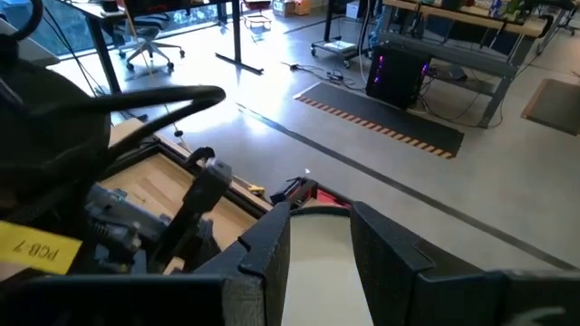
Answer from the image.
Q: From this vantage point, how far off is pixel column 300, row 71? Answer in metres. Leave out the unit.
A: 3.34
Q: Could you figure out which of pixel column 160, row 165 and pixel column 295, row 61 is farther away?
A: pixel column 295, row 61
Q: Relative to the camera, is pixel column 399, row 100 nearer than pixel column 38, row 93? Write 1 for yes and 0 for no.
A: 0
